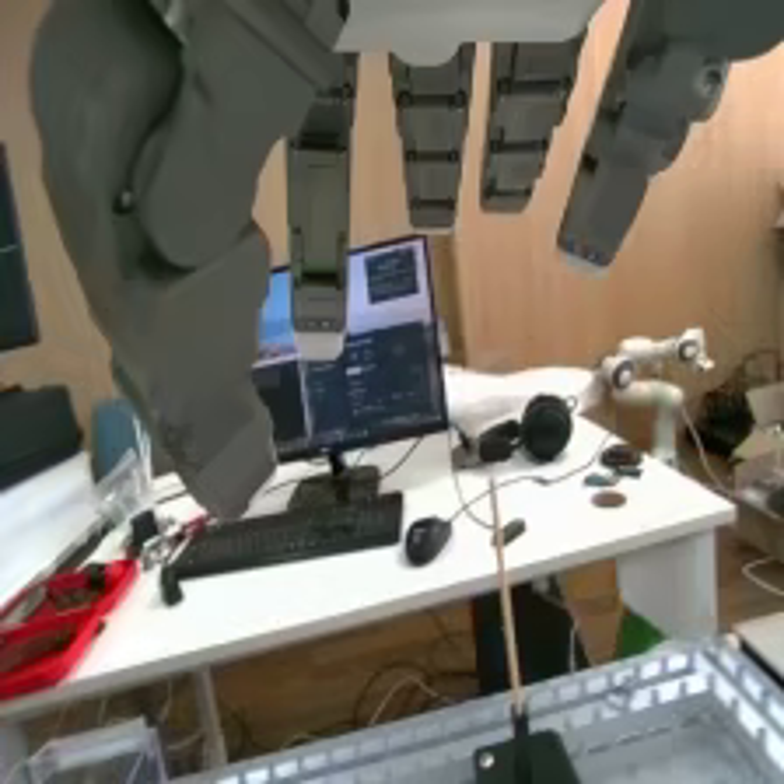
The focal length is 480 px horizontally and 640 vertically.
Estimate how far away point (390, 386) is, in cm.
103.8
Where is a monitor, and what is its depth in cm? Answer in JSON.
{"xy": [386, 386], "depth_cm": 103.9}
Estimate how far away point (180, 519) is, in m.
1.148
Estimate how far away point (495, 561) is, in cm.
73.5
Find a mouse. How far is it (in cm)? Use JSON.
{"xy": [425, 540], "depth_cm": 77.0}
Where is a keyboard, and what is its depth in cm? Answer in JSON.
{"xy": [320, 533], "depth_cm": 89.7}
